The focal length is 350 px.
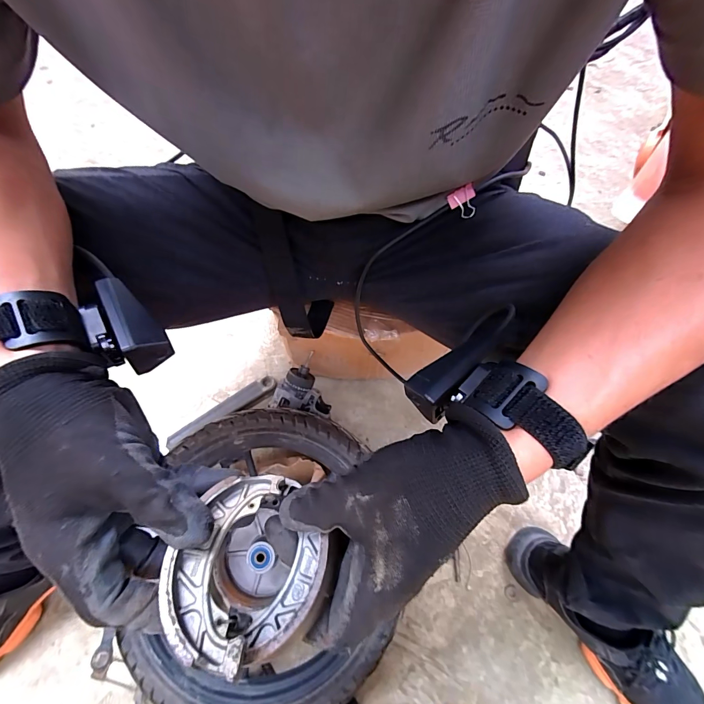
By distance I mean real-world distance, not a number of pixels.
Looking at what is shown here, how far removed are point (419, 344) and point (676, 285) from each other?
15.80 inches

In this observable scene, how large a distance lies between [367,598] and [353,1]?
0.923 ft

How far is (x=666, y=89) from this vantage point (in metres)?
1.022

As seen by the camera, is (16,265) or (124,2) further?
(16,265)

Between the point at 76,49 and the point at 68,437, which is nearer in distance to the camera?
the point at 68,437

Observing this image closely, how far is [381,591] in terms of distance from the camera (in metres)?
0.171

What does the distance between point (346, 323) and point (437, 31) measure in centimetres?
36.2

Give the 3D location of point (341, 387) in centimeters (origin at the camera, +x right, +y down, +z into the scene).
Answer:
(-2.1, 6.7, 66.8)

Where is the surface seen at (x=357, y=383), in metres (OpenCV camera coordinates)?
(0.011, 0.061, 0.669)

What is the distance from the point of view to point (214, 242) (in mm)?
351

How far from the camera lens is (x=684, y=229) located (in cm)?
17.8

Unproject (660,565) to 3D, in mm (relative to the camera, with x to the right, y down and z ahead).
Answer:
(281, 194, 319)

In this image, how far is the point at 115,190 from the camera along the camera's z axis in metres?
0.319

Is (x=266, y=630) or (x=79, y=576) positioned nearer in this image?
(x=79, y=576)

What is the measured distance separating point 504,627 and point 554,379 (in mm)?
519

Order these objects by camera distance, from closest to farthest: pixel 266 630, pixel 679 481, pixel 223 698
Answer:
pixel 266 630 → pixel 679 481 → pixel 223 698

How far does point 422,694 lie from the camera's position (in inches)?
18.73

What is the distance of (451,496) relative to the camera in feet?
0.547

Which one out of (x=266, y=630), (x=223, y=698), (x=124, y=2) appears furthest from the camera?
(x=223, y=698)

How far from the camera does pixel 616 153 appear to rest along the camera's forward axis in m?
0.974

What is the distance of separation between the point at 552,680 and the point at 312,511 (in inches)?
21.62

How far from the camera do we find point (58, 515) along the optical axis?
0.169 meters

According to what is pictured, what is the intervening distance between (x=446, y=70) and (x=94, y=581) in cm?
30.8
